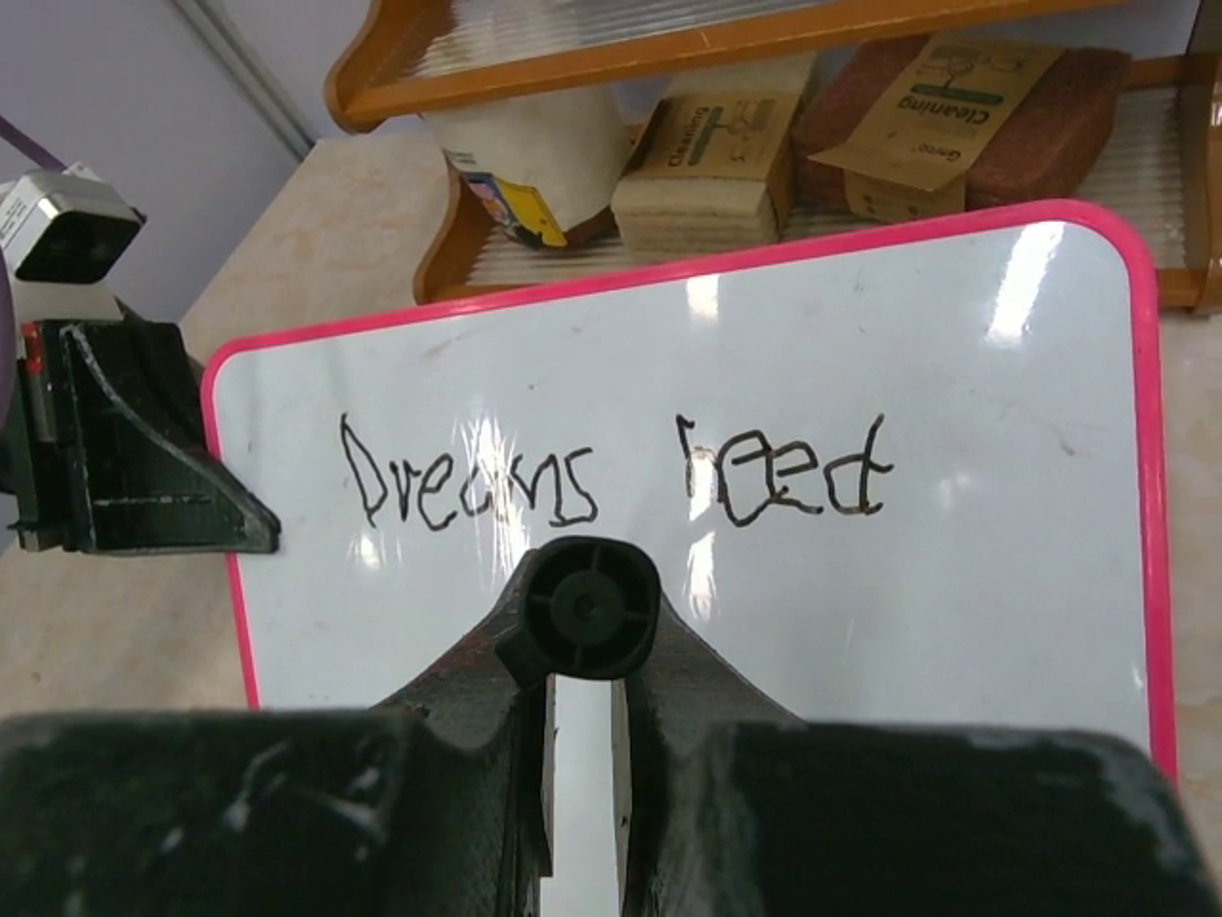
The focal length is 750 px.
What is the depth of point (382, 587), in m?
0.31
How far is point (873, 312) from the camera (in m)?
0.23
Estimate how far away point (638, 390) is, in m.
0.26
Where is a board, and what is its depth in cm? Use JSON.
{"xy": [875, 447], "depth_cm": 23.2}
